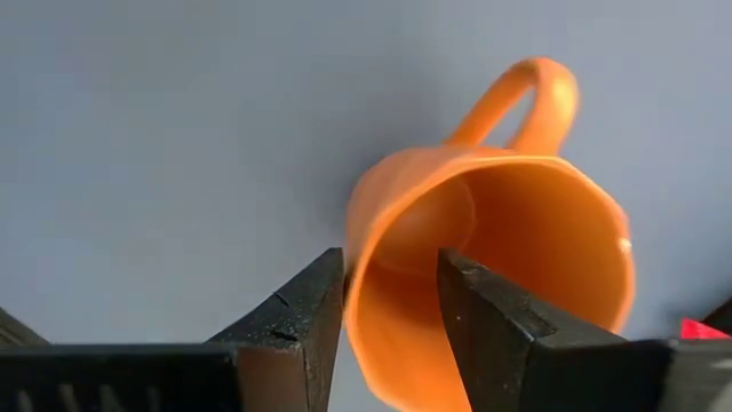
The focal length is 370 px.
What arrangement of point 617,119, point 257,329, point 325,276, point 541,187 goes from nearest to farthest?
point 257,329 < point 325,276 < point 541,187 < point 617,119

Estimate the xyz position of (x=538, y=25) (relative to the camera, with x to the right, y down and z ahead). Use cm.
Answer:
(8.6, -9.1, 18.5)

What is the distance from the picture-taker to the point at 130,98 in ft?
0.561

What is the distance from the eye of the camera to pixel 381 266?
197 mm

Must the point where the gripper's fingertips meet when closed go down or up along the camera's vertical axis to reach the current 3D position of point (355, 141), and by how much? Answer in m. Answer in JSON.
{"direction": "up", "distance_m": 0.052}

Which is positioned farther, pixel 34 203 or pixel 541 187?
pixel 34 203

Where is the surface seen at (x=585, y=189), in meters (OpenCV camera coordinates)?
(0.061, -0.005, 0.103)

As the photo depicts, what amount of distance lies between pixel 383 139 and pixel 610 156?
130mm

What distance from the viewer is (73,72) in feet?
0.542

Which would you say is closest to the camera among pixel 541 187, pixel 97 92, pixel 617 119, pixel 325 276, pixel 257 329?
pixel 257 329

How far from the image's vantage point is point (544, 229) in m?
0.137

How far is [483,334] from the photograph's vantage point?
0.256ft

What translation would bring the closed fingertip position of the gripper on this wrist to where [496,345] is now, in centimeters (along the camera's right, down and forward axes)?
(1.5, 0.8, -3.7)

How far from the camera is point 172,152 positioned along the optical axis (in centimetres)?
18.0

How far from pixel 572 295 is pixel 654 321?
179 mm

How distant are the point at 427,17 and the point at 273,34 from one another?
2.88 inches

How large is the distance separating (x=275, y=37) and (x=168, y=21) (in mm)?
47

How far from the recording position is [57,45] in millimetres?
162

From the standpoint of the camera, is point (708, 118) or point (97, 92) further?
point (708, 118)

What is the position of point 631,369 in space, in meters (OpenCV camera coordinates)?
(0.031, 0.019, 0.042)

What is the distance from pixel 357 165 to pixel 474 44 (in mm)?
84

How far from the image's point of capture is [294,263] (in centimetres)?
20.3

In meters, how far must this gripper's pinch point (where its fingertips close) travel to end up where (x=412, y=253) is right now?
0.091

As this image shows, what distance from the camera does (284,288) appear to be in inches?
3.02

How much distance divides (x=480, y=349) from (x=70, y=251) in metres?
0.204

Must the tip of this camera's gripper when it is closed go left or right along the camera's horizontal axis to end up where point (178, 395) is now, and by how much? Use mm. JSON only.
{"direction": "left", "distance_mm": 28}
